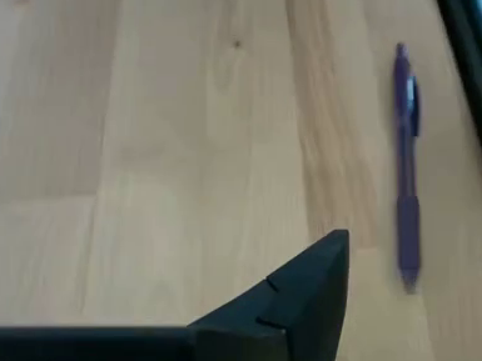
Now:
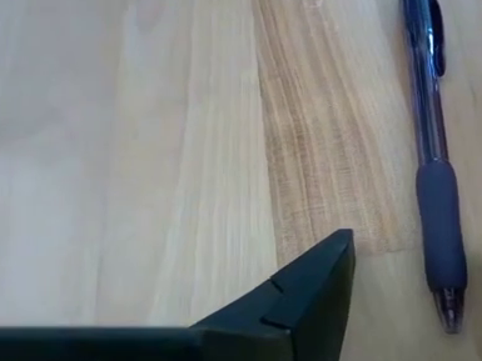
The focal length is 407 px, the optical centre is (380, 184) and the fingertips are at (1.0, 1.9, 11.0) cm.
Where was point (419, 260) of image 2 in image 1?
[394, 255]
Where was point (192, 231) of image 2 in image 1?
[257, 233]
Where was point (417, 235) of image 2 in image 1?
[394, 240]
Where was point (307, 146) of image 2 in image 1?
[329, 178]
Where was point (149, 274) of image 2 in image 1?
[231, 261]
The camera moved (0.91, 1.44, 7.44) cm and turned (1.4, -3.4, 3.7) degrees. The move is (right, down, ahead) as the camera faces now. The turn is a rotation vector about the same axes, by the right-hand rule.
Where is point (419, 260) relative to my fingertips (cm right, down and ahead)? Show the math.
In image 1: (394, 255)
Lens distortion: small
With the camera's turn undone = (394, 255) rotated by (-1.4, 3.4, -3.7) degrees = (423, 264)
Shift in x = 423 - 419 = 4 px, too small to triangulate
Depth ≈ 11.0 cm
Right of the camera = (x - centre x) * depth / focal length = (419 - 380) * 11.0 / 407 = 1.1 cm
Down from the camera = (y - centre y) * depth / focal length = (260 - 184) * 11.0 / 407 = 2.1 cm
Offset = (right, down, depth) - fingertips = (1.1, 2.1, 11.0) - (1.0, 1.9, 11.0) = (0.1, 0.2, 0.0) cm
Is that point where the fingertips would close? yes
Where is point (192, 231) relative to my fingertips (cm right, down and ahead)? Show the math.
In image 1: (257, 233)
Lens distortion: small
With the camera's turn undone = (257, 233) rotated by (-1.4, 3.4, -3.7) degrees = (286, 249)
Shift in x = 286 - 192 = 94 px
Pixels from centre = 286 - 380 = -94 px
Depth = (focal length * move right - pixels from centre * move ahead) / shift = (407 * 0.91 - (-94) * 7.44) / 94 = (370.37 - (-699.36)) / 94 = 1069.73 / 94 = 11.4 cm
Right of the camera = (x - centre x) * depth / focal length = (192 - 380) * 11.4 / 407 = -5.3 cm
Down from the camera = (y - centre y) * depth / focal length = (231 - 184) * 11.4 / 407 = 1.3 cm
Offset = (right, down, depth) - fingertips = (-5.3, 1.3, 11.4) - (1.0, 1.9, 11.0) = (-6.3, -0.6, 0.4) cm
Is that point where the fingertips would close? no
